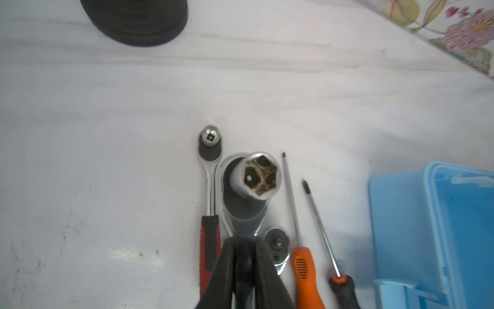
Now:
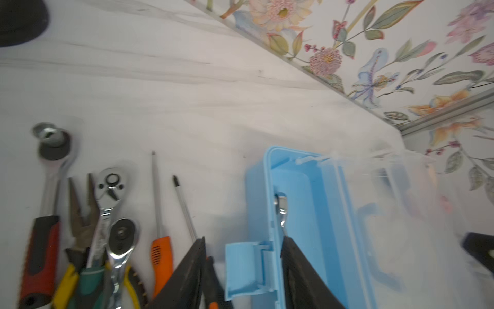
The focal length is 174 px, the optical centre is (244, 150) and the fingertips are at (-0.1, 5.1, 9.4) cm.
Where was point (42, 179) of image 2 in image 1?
[199, 177]
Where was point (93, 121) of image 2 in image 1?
[232, 119]
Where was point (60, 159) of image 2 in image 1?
[215, 160]
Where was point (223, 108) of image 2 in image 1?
[346, 101]
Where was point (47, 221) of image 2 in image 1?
[214, 222]
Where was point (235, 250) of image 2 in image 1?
[388, 290]
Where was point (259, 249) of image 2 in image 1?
[417, 295]
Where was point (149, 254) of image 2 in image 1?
[289, 263]
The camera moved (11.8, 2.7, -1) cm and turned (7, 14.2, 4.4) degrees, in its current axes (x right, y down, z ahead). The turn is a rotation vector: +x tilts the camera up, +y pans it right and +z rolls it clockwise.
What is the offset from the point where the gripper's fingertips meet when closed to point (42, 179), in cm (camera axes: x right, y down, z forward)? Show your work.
Match in image 1: (199, 177)
Lens distortion: small
Without the rotation = (199, 177) rotated by (-7, -14.2, -4.4) degrees = (150, 209)
Parallax in x = 150 - 42 = 108 px
Pixels from centre = 150 - 244 = -94 px
Depth = (focal length · move right - pixels from centre · move ahead) / parallax = (174 · 11.8 - (-94) · (-1)) / 108 = (2053.2 - 94) / 108 = 1959.2 / 108 = 18.1 cm
Right of the camera ≈ -21.2 cm
Down from the camera ≈ 2.9 cm
From the fingertips = (right, down, depth) - fingertips = (-21.2, 2.9, 18.1) - (-0.1, 5.1, 9.4) = (-21.1, -2.2, 8.7) cm
Would the fingertips close on that exact spot? no
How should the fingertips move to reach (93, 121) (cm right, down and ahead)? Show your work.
Match in image 1: (232, 119)
Lens distortion: small
Without the rotation = (232, 119) rotated by (-7, -14.2, -4.4) degrees = (186, 142)
Parallax in x = 186 - 93 = 93 px
Pixels from centre = 186 - 244 = -58 px
Depth = (focal length · move right - pixels from centre · move ahead) / parallax = (174 · 11.8 - (-58) · (-1)) / 93 = (2053.2 - 58) / 93 = 1995.2 / 93 = 21.5 cm
Right of the camera ≈ -18.9 cm
Down from the camera ≈ -3.3 cm
From the fingertips = (right, down, depth) - fingertips = (-18.9, -3.3, 21.5) - (-0.1, 5.1, 9.4) = (-18.8, -8.4, 12.1) cm
Would the fingertips close on that exact spot? no
